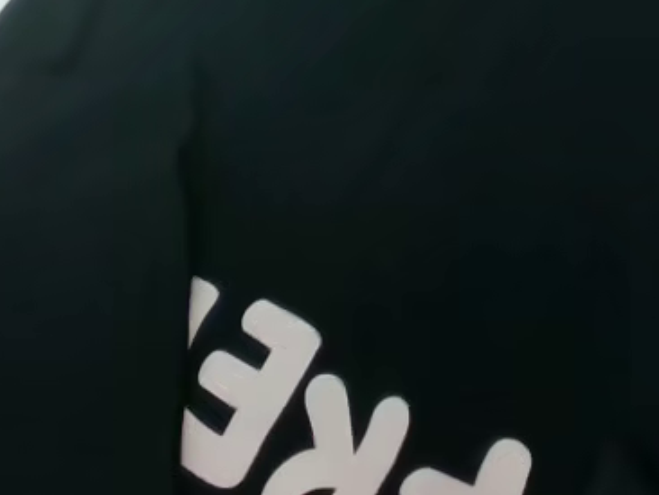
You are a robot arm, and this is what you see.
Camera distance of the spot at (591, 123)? 32.1 centimeters.
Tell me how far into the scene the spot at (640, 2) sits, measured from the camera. 33.5 centimeters.
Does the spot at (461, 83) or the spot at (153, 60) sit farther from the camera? The spot at (153, 60).
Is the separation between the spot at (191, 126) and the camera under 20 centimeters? No.
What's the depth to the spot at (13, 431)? 35.4 centimeters.
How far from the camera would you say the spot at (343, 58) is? 37.0 centimeters.
